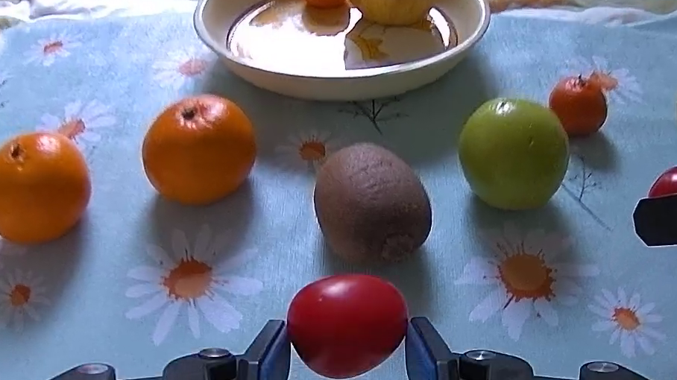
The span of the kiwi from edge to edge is 50 mm.
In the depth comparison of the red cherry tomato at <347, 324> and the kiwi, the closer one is the red cherry tomato.
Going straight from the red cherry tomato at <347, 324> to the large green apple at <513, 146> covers 143 mm.
